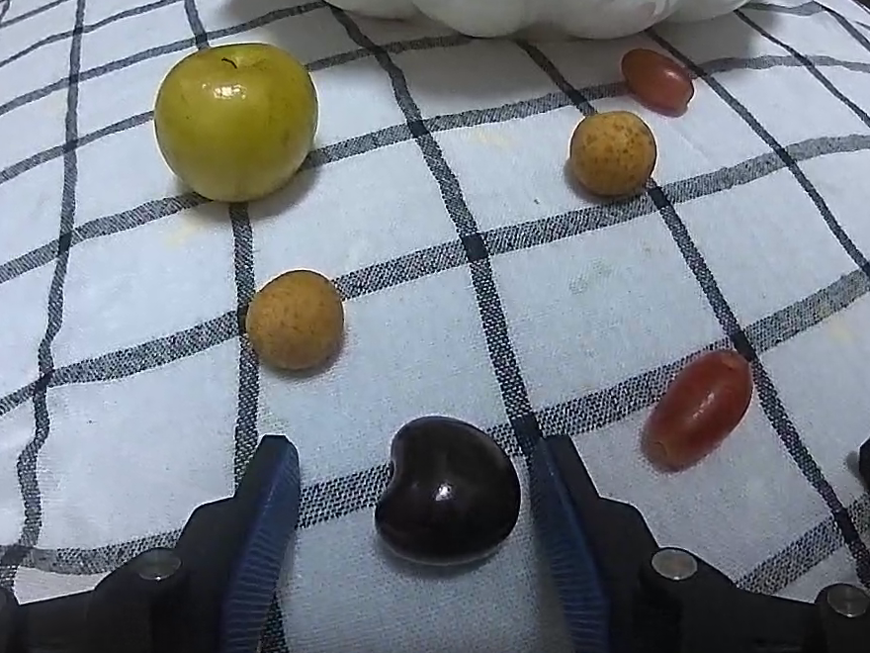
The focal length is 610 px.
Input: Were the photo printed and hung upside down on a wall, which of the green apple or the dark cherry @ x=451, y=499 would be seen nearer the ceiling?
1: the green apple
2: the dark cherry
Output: 2: the dark cherry
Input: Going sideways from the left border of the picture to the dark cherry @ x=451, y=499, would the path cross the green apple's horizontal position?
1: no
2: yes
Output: 2: yes
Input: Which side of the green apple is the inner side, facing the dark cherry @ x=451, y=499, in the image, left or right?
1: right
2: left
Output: 1: right
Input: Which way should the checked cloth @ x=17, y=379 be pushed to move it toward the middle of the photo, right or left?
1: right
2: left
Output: 1: right
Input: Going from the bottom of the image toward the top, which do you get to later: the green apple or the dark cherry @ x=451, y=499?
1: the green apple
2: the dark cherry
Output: 1: the green apple
